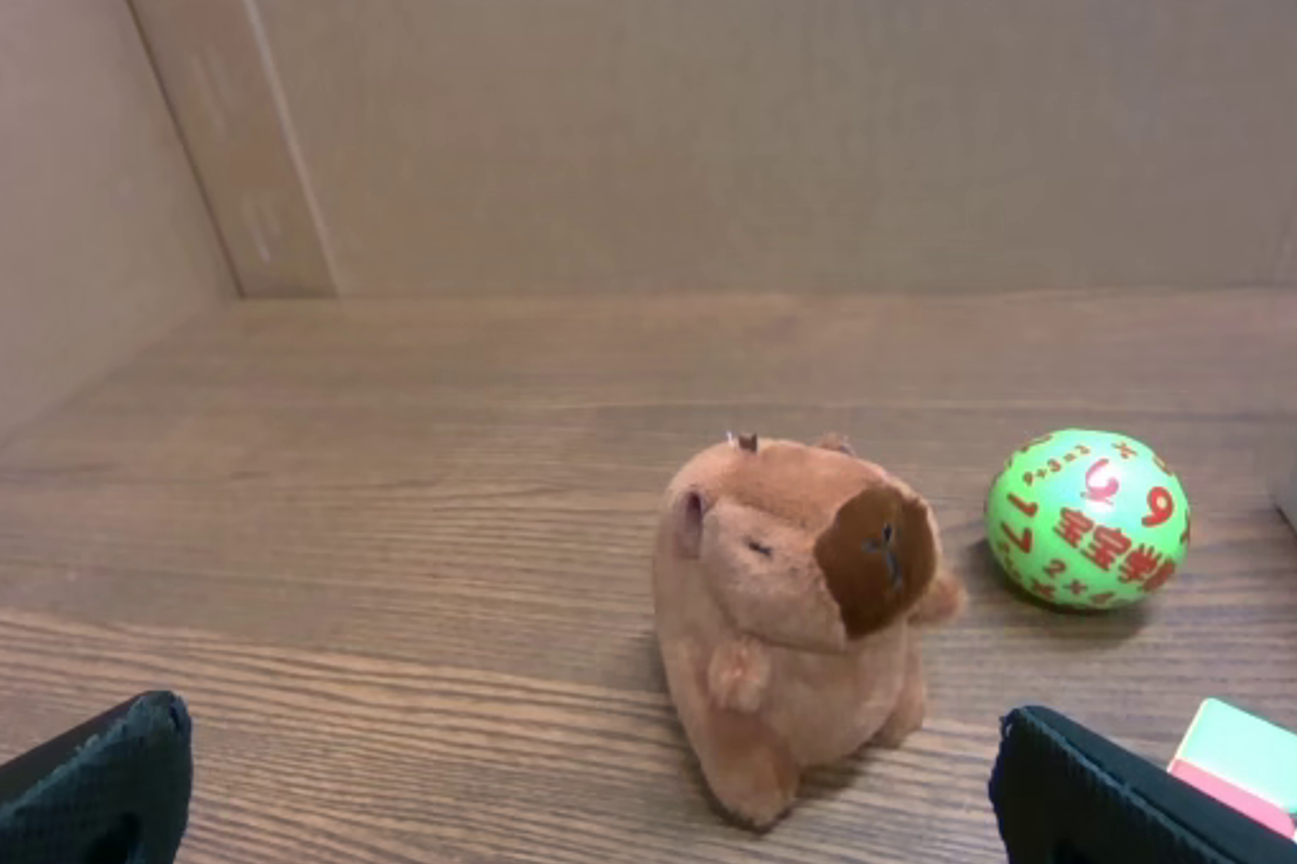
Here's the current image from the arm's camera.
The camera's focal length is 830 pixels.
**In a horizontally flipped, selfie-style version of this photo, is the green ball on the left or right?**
left

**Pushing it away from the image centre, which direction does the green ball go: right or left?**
right

